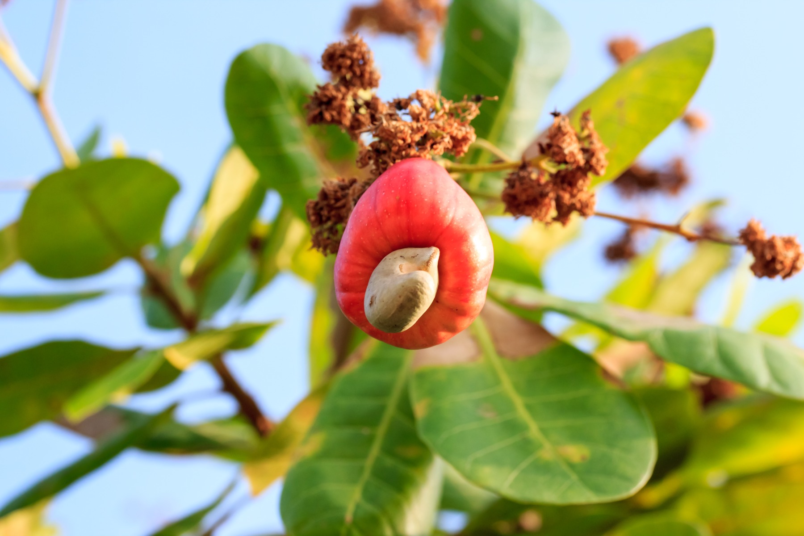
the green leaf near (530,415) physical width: 6 cm
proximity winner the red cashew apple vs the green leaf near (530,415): the red cashew apple
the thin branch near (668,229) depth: 38 cm
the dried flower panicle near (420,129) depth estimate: 33 cm
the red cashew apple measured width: 5 cm
